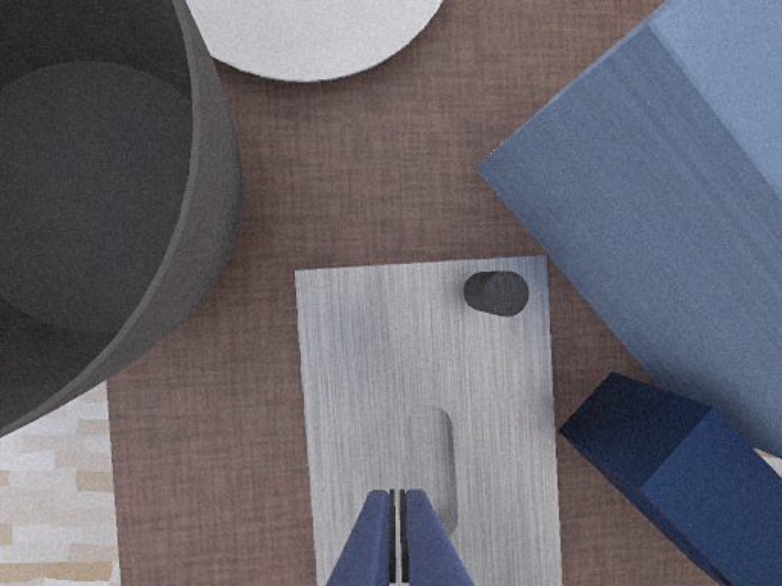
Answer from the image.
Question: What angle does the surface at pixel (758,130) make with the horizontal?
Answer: 0°

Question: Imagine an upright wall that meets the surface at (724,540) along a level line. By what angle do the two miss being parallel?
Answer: 90°

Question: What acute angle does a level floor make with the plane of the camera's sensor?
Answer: 6°

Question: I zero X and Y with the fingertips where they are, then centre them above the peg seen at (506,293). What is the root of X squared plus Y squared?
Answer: 74 mm

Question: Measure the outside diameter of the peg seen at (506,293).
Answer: 19 mm

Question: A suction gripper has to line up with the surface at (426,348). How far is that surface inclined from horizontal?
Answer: 0°

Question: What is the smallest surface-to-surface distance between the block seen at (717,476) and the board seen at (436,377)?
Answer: 8 mm

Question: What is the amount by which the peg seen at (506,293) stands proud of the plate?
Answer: 32 mm

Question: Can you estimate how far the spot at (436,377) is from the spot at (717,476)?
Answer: 118 mm

